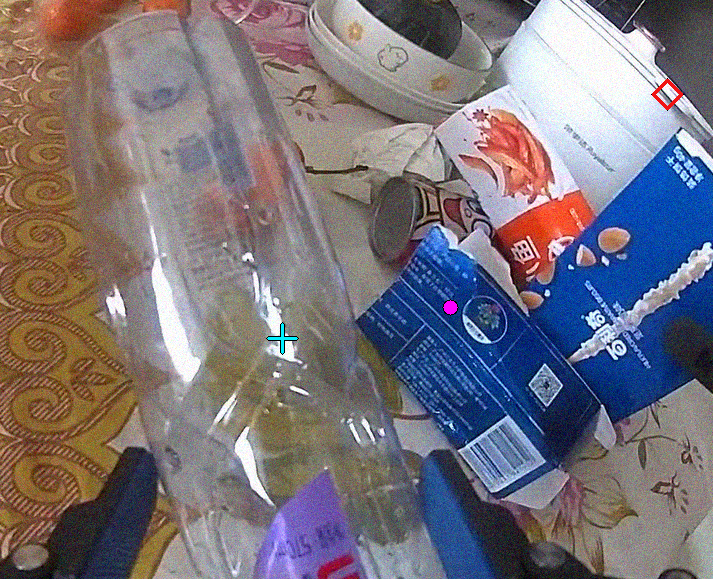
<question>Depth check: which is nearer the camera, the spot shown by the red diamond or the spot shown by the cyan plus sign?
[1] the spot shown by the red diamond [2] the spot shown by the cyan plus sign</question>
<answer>[2] the spot shown by the cyan plus sign</answer>
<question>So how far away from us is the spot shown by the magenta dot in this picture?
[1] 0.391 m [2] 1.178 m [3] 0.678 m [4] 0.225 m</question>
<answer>[4] 0.225 m</answer>
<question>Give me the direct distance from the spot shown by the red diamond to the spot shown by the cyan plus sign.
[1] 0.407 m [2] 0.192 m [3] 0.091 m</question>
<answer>[1] 0.407 m</answer>
